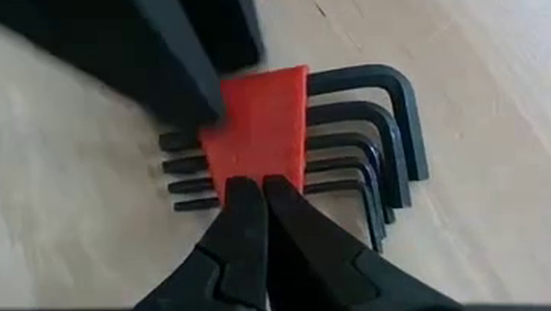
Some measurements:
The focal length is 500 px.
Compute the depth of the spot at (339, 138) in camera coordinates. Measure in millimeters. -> 108 millimeters
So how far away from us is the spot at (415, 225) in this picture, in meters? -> 0.103 meters
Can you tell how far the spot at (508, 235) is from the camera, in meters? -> 0.102 meters
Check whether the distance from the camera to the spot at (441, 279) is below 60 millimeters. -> no
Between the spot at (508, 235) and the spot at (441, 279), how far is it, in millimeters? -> 16 millimeters
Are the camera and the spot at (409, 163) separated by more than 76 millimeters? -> yes
